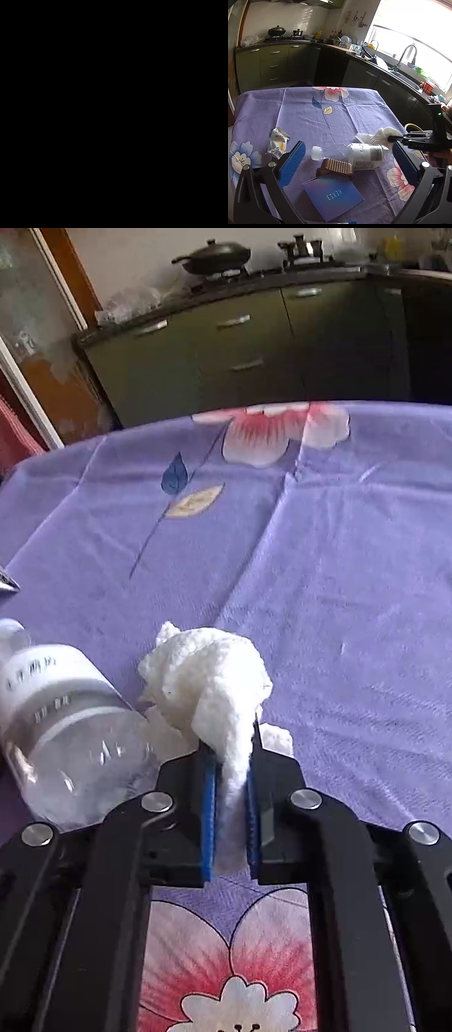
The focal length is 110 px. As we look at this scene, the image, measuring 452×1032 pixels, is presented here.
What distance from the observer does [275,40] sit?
111.0 centimetres

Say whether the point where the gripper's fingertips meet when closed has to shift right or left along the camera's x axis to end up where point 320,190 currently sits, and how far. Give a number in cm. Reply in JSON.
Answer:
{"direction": "left", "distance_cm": 4.3}

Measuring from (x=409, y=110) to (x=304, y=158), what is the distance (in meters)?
0.866

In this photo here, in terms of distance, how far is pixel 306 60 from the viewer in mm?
1614

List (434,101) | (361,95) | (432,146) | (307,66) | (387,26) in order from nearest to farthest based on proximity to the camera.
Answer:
(432,146) < (361,95) < (434,101) < (387,26) < (307,66)

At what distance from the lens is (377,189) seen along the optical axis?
193 millimetres

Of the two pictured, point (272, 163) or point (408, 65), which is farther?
point (408, 65)

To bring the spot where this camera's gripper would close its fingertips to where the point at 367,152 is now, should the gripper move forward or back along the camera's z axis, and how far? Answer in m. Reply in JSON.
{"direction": "forward", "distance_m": 0.071}

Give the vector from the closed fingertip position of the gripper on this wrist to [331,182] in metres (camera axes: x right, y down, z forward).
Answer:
(-0.026, 0.078, 0.015)

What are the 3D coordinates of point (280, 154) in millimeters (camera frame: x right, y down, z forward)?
(-125, 87, 184)

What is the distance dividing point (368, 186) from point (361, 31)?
6.282 ft

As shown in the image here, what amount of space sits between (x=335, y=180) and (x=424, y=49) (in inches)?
63.55

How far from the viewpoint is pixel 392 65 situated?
1223 mm

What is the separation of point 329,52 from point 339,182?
4.699 feet

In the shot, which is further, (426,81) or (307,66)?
(307,66)

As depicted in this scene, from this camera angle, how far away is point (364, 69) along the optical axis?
977mm

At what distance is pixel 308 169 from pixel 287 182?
15.4cm

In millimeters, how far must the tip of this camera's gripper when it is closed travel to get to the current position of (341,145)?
155

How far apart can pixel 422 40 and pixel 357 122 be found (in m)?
1.484

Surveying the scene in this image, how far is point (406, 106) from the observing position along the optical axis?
30.35 inches

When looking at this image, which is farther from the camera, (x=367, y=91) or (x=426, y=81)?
(x=426, y=81)

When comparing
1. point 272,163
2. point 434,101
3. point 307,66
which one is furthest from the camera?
point 307,66

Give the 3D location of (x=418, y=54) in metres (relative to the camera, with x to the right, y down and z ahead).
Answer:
(1.014, -0.768, 0.967)

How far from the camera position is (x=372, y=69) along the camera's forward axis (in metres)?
0.912

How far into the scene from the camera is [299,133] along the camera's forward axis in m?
0.269

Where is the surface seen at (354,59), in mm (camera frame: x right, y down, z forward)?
(139, -558, 1015)

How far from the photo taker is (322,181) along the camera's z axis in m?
0.143
